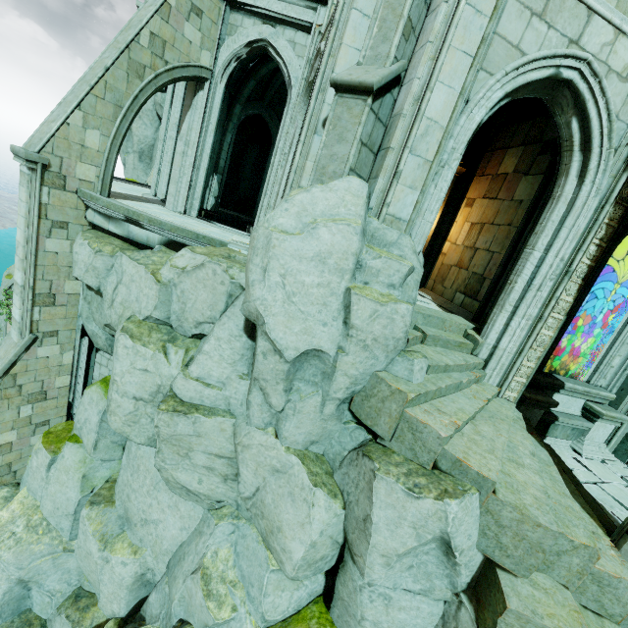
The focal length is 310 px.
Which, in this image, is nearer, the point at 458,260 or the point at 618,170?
the point at 618,170

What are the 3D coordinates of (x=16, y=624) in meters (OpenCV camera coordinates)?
(-7.71, 8.04, 8.12)

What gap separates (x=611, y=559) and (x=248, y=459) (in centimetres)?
540

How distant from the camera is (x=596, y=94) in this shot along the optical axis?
5312 mm

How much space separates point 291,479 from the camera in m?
5.19

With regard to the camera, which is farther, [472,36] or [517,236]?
[517,236]

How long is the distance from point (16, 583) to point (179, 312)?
8.36 meters

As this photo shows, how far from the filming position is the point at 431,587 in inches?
177

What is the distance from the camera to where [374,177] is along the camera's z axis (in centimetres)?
533

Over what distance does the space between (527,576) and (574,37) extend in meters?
7.90

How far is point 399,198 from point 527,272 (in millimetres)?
3542

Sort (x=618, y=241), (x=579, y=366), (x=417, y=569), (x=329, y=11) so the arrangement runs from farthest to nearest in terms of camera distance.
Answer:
(x=579, y=366) → (x=329, y=11) → (x=618, y=241) → (x=417, y=569)

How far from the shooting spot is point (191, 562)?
21.0ft

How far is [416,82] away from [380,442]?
18.2 feet

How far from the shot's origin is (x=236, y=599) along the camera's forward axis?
5.95m

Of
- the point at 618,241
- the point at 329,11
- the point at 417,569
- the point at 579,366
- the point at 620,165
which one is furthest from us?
the point at 579,366

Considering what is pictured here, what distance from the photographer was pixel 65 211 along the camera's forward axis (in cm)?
839

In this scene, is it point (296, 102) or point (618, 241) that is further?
point (296, 102)

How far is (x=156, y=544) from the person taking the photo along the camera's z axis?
7.35m

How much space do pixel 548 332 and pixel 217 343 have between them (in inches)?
269

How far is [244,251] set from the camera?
26.8ft

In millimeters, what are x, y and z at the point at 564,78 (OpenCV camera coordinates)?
(4117, -3875, 5156)

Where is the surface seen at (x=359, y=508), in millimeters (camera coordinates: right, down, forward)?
(672, 2867, 4621)
